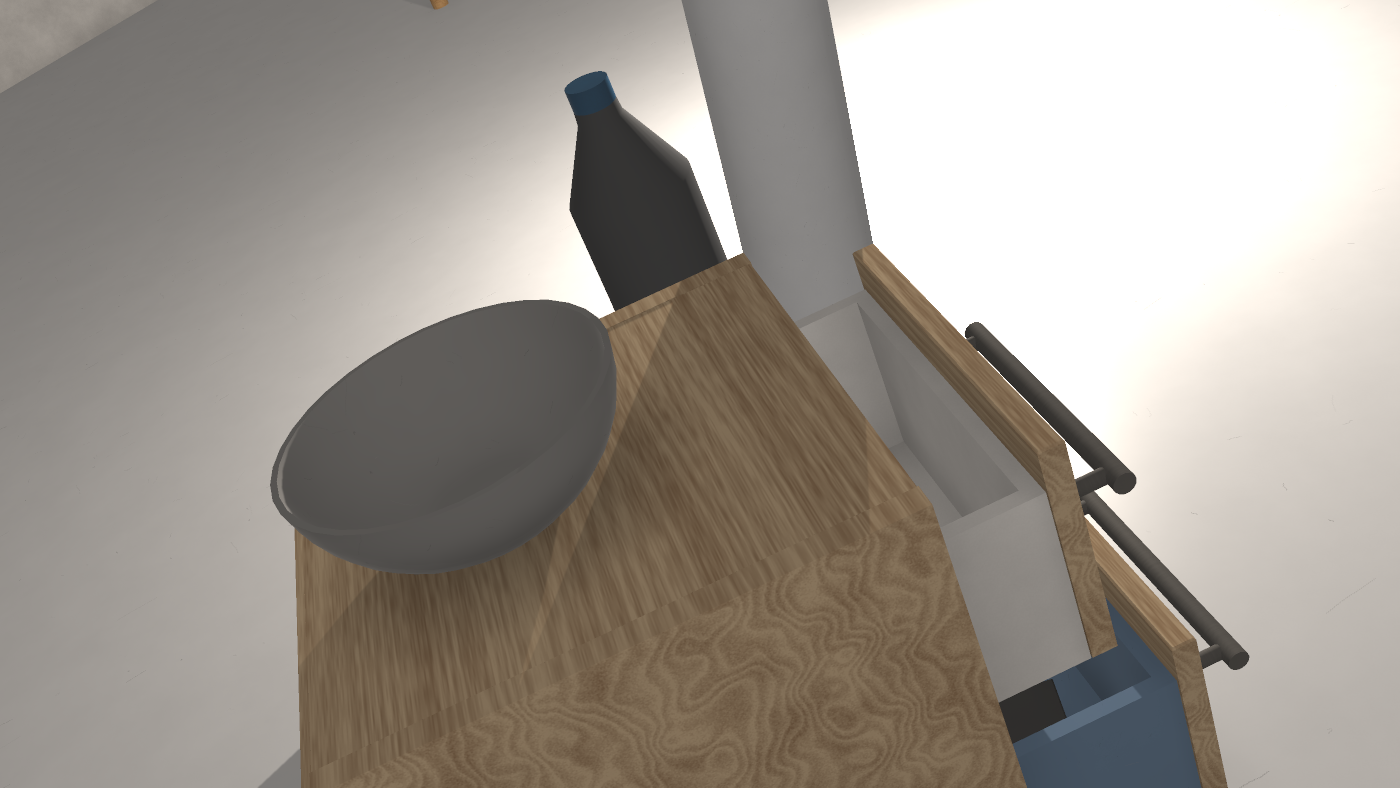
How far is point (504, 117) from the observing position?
184.9 centimetres

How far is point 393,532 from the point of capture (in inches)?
20.47

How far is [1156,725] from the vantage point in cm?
63.6

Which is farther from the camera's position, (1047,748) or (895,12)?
(895,12)

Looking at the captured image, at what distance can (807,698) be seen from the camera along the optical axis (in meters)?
0.542

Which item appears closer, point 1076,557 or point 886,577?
point 886,577

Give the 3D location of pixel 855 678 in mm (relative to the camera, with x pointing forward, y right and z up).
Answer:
(543, 60, -110)

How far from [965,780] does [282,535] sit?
772mm

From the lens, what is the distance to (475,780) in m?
0.517

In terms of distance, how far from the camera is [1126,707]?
0.625 meters

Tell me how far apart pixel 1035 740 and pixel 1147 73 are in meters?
0.885

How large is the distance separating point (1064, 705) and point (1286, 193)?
0.538 m

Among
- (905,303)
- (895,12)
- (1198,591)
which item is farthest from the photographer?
(895,12)

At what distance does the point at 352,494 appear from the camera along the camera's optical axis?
2.017 ft

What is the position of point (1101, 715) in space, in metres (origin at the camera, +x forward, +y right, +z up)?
(0.624, 0.179, -0.143)

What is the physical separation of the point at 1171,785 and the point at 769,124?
38.4 centimetres

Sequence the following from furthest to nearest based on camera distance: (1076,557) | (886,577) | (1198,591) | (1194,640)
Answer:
1. (1198,591)
2. (1194,640)
3. (1076,557)
4. (886,577)

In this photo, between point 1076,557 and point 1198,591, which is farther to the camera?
point 1198,591

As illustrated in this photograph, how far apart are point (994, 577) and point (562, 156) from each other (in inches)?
46.98

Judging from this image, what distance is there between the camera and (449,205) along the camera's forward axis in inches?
65.70

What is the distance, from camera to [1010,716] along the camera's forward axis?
72.3cm

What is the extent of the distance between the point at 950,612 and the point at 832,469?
7.1 centimetres

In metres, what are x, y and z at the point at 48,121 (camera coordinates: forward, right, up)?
(2.726, -1.268, 0.530)
